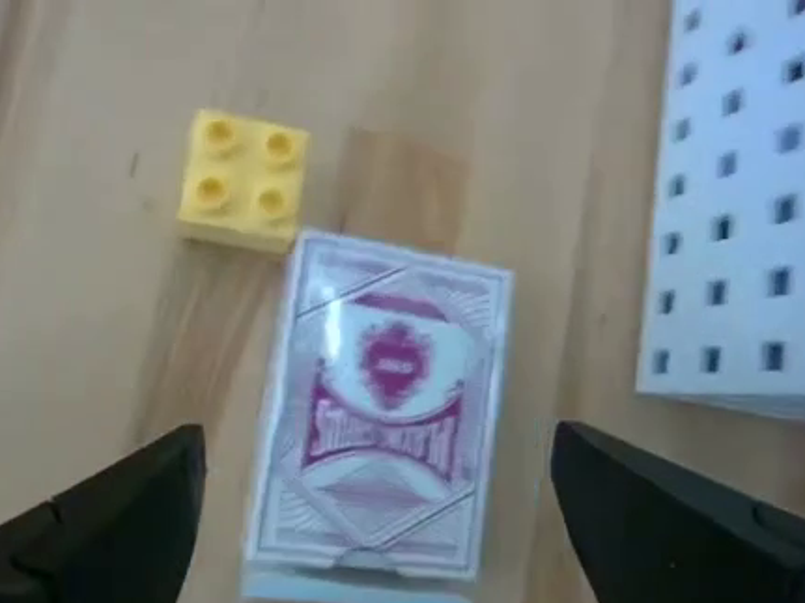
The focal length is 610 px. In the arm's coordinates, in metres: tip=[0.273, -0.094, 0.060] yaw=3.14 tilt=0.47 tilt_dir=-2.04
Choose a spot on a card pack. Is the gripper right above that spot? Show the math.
Card pack: pixel (381, 420)
Spot straight below the gripper: (323, 427)
Gap right in the picture: about 0.017 m
Gap up in the picture: about 0.001 m
Picture right, in the arm's axes = (cos(yaw), sin(yaw)) = (cos(3.14), sin(3.14)) = (-1.000, 0.002)
Picture up, in the arm's axes = (-sin(yaw), cos(yaw)) = (-0.002, -1.000)
Move = gap right * picture right + gap up * picture up = 0.017 * (-1.000, 0.002) + 0.001 * (-0.002, -1.000) = (-0.017, -0.001) m
Target = tip + move = (0.273, -0.094) + (-0.017, -0.001) = (0.256, -0.095) m
Distance to move = sqrt((-0.017)^2 + (-0.001)^2) = 0.017 m
Lined up (within 0.02 m)? 0.017 < 0.02, so yes
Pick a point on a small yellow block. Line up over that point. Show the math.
Small yellow block: pixel (241, 178)
Spot straight below the gripper: (323, 427)
Gap right in the picture: about -0.022 m
Gap up in the picture: about 0.067 m
Picture right, in the arm's axes = (cos(yaw), sin(yaw)) = (cos(3.14), sin(3.14)) = (-1.000, 0.002)
Picture up, in the arm's axes = (-sin(yaw), cos(yaw)) = (-0.002, -1.000)
Move = gap right * picture right + gap up * picture up = -0.022 * (-1.000, 0.002) + 0.067 * (-0.002, -1.000) = (0.022, -0.067) m
Target = tip + move = (0.273, -0.094) + (0.022, -0.067) = (0.295, -0.161) m
Distance to move = sqrt(0.022^2 + (-0.067)^2) = 0.071 m
Lined up to begin with (within 0.02 m)? 0.071 >= 0.02, so no
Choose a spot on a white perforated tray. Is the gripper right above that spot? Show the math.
White perforated tray: pixel (792, 187)
Spot straight below the gripper: (323, 427)
Gap right in the picture: about 0.120 m
Gap up in the picture: about 0.062 m
Picture right, in the arm's axes = (cos(yaw), sin(yaw)) = (cos(3.14), sin(3.14)) = (-1.000, 0.002)
Picture up, in the arm's axes = (-sin(yaw), cos(yaw)) = (-0.002, -1.000)
Move = gap right * picture right + gap up * picture up = 0.120 * (-1.000, 0.002) + 0.062 * (-0.002, -1.000) = (-0.120, -0.062) m
Target = tip + move = (0.273, -0.094) + (-0.120, -0.062) = (0.153, -0.156) m
Distance to move = sqrt((-0.120)^2 + (-0.062)^2) = 0.135 m
Lined up (within 0.02 m)? 0.135 >= 0.02, so no
